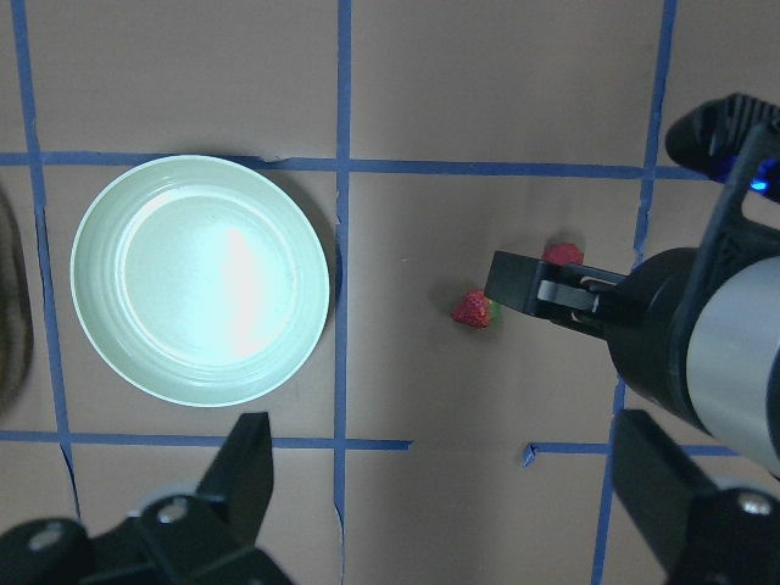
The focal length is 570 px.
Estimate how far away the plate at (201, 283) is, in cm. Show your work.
Real size ≈ 19.4 cm
Opposite edges: (71, 280), (328, 280)
Size in the image = 328 - 71 = 257 px
Distance from the camera = focal length * real size / size in the image = 570 * 19.4 / 257 = 43.0 cm
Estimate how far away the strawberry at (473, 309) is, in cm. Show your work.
Real size ≈ 2.9 cm
Opposite edges: (462, 299), (489, 324)
Size in the image = sqrt((489 - 462)^2 + (324 - 299)^2) = 37 px
Distance from the camera = focal length * real size / size in the image = 570 * 2.9 / 37 = 44.7 cm
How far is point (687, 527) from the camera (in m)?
0.109
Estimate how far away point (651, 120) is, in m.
0.428
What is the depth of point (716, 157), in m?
0.249
